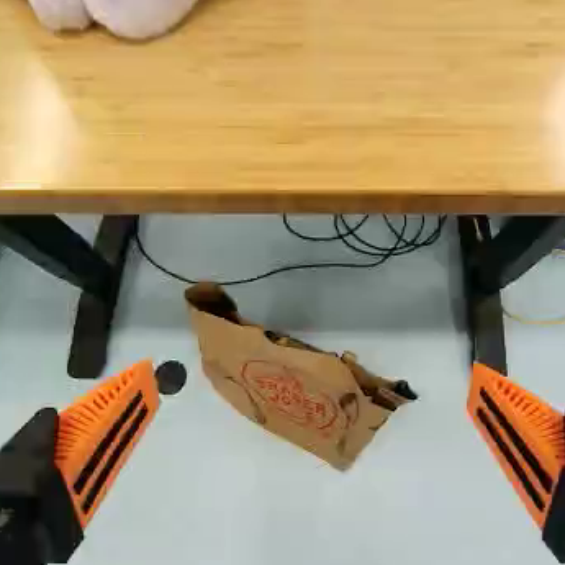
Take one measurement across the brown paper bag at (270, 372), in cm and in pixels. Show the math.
Physical size ≈ 31.8 cm
Opposite edges: (195, 332), (377, 428)
Apparent size = √((377 - 195)² + (428 - 332)²) = 206 px
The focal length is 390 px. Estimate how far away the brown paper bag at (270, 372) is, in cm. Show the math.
Depth = focal length · physical size / apparent size = 390 · 31.8 / 206 = 60.2 cm
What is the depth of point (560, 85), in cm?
22.0
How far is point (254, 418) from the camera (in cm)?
80.0
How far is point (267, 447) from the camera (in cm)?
80.3
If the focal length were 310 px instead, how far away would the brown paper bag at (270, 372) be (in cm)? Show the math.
Depth = focal length · physical size / apparent size = 310 · 31.8 / 206 = 47.9 cm
